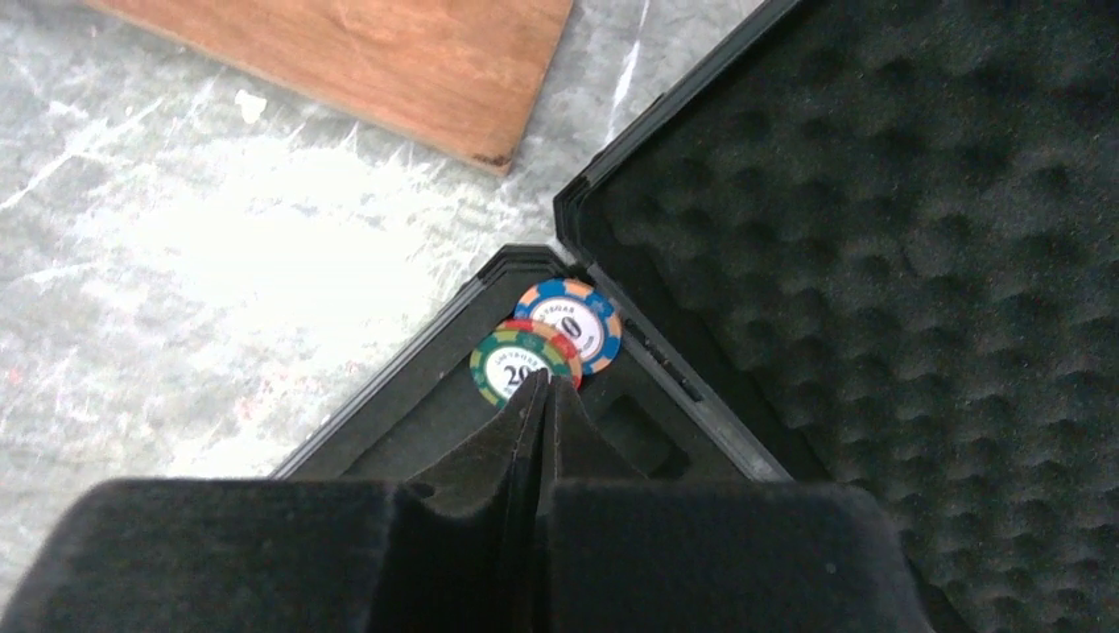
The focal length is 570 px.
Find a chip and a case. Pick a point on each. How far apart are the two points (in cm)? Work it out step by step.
Chip: at (561, 302), depth ≈ 20.4 cm
Case: at (837, 224), depth ≈ 18.1 cm
Gap in the image plane ≈ 9.1 cm
Depth gap = 20.4 − 18.1 = 2.3 cm
Total distance = √(gap in the image plane² + depth gap²) = √(9.1² + 2.3²) = 9.4 cm
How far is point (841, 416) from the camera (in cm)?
21.8
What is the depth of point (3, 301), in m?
0.223
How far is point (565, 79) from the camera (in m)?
0.261
